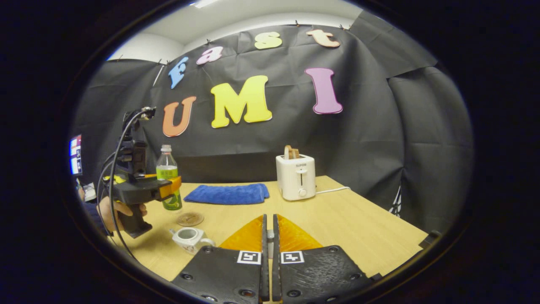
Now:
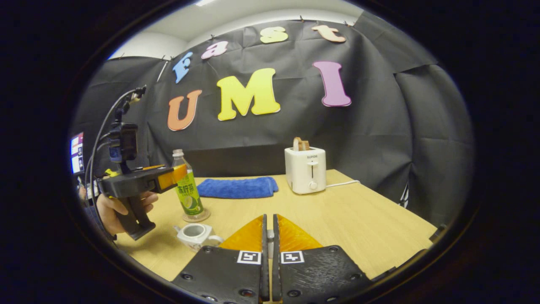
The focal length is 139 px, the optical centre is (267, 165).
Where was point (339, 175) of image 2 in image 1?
[329, 182]
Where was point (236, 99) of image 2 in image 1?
[230, 106]
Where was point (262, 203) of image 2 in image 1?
[253, 209]
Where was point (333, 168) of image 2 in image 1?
[324, 174]
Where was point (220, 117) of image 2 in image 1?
[213, 124]
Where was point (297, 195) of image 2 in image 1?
[287, 201]
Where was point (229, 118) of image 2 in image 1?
[222, 125]
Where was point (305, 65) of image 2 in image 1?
[298, 72]
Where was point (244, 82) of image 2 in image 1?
[237, 90]
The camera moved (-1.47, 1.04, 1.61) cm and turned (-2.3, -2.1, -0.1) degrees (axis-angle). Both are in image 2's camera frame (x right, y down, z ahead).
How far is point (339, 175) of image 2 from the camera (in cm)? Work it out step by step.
In image 1: (329, 182)
Lens distortion: too large to triangulate
Depth by eye: about 58.7 cm
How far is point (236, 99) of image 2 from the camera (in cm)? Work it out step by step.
In image 1: (230, 106)
Lens distortion: too large to triangulate
Depth by eye: about 67.0 cm
